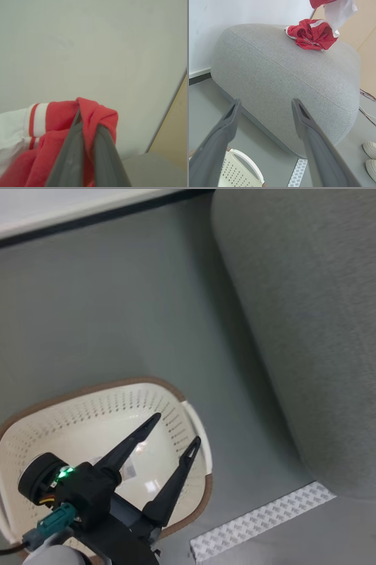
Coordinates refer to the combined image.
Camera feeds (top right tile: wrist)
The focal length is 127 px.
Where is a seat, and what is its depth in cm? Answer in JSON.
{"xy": [280, 72], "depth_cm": 38.6}
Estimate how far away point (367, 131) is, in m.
0.846
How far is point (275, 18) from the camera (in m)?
0.834
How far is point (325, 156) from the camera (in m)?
0.069
